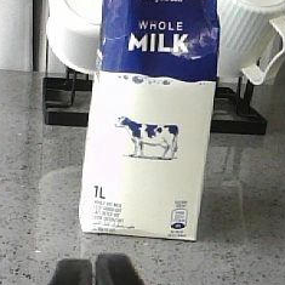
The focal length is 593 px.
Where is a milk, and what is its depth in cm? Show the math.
Position in the image: (149, 87)
Edge pixels: (97, 64), (216, 77)
Size in the image = √((216 − 97)² + (77 − 64)²) = 120 px
True size ≈ 6.9 cm
Depth = focal length × true size ÷ size in the image = 593 × 6.9 ÷ 120 = 34.1 cm
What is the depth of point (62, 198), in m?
0.42
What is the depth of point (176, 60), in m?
0.33
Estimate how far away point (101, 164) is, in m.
0.36
